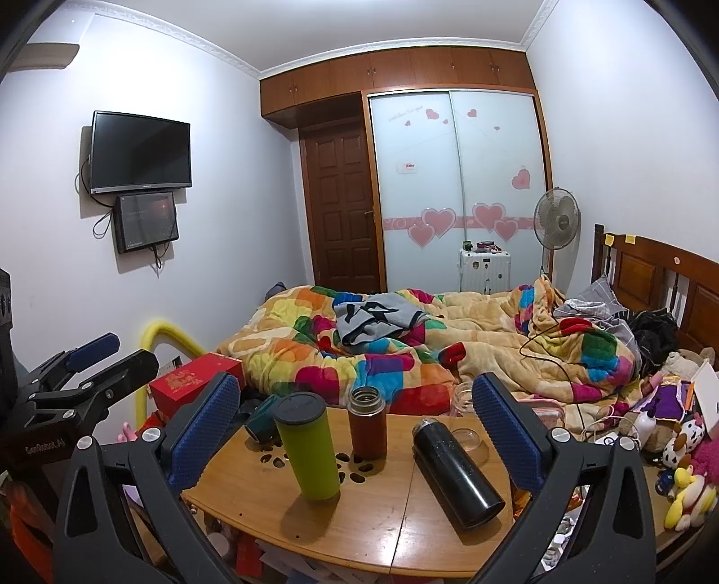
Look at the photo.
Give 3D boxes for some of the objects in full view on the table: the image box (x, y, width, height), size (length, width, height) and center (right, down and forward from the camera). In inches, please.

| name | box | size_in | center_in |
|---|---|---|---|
| black bottle | [413, 418, 93, 112] | [7.6, 2.2, 2.4] | [5.2, 10.5, 12.7] |
| green tumbler | [274, 392, 66, 108] | [2.3, 1.9, 7.1] | [-2.3, 8.8, 12.5] |
| red thermos bottle | [347, 386, 40, 74] | [2.2, 1.4, 4.9] | [0.7, 8.7, 16.1] |

